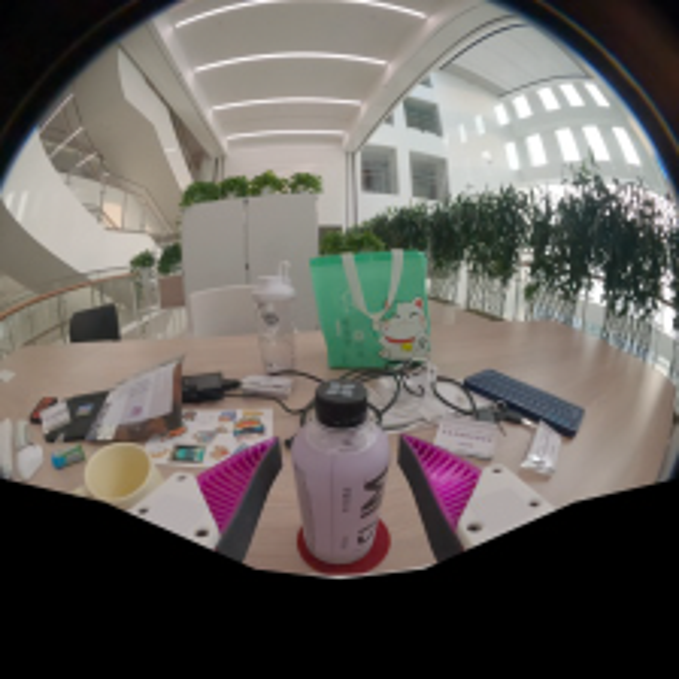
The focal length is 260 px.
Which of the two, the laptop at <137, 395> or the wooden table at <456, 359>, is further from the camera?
the wooden table

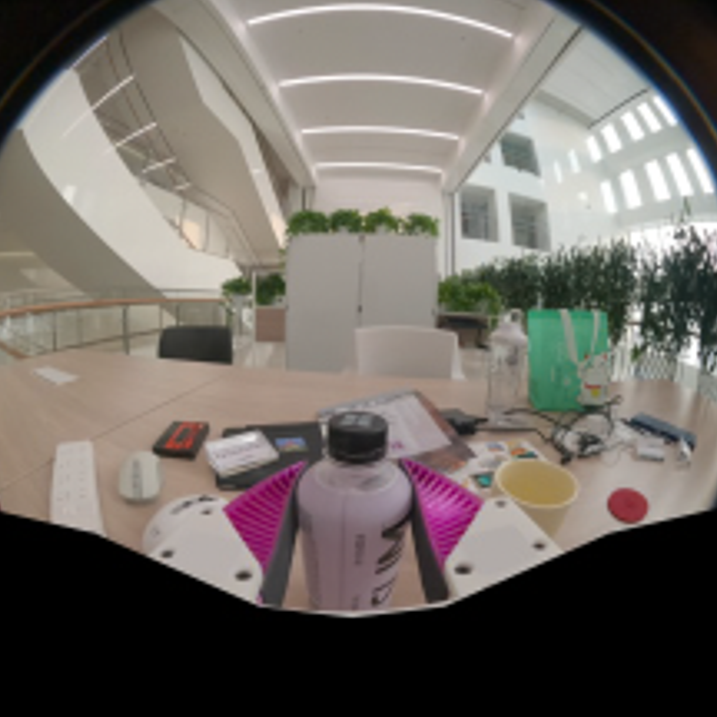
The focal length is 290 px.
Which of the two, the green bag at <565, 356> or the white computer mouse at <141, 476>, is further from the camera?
the green bag

